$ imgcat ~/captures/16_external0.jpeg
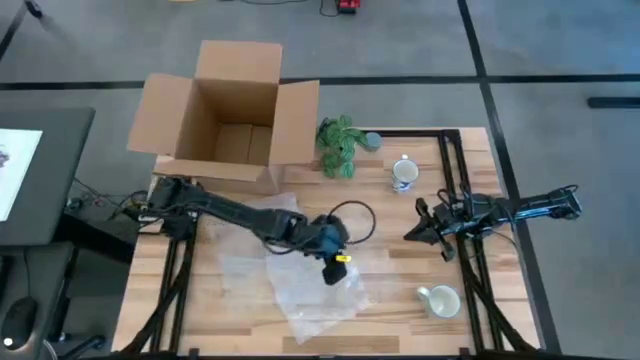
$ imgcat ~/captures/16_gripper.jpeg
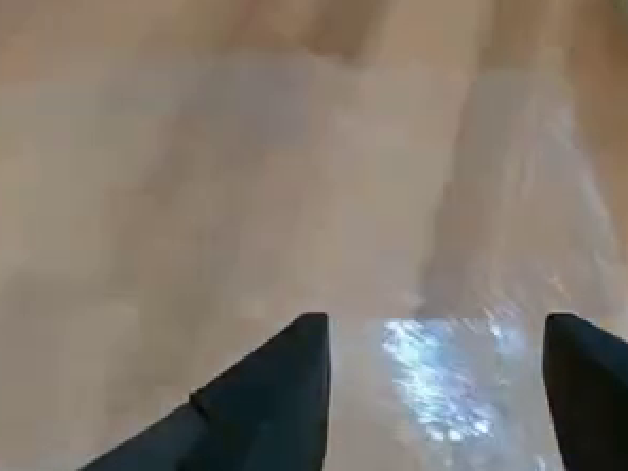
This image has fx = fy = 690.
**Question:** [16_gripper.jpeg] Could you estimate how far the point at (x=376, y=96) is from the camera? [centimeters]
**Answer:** About 27.7 cm.

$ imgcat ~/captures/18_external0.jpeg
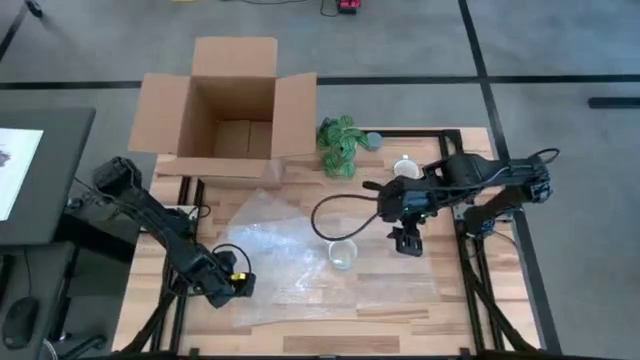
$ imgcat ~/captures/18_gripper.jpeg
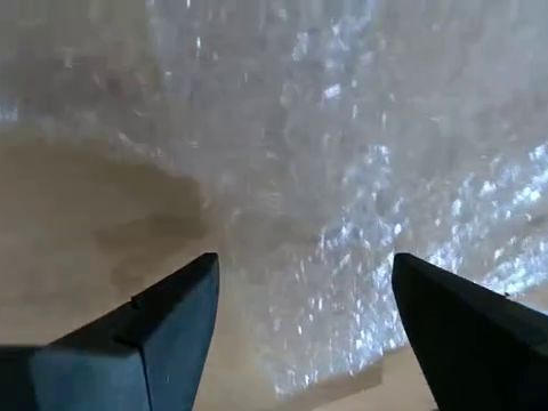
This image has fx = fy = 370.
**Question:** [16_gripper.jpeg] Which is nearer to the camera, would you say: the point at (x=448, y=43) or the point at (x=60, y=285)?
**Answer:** The point at (x=60, y=285).

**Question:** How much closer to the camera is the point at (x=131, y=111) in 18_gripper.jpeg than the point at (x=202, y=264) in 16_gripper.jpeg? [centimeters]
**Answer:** 15.0 cm.

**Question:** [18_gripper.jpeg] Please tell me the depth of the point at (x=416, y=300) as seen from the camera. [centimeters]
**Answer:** About 9.0 cm.

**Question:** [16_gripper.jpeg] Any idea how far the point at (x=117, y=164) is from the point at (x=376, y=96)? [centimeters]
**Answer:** About 10.3 cm.

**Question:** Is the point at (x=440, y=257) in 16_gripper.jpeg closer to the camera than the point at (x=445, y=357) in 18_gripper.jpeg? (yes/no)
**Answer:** No.

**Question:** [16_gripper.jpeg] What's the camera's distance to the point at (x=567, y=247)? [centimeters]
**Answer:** About 27.5 cm.

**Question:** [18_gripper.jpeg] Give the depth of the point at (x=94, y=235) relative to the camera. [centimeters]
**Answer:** About 10.3 cm.

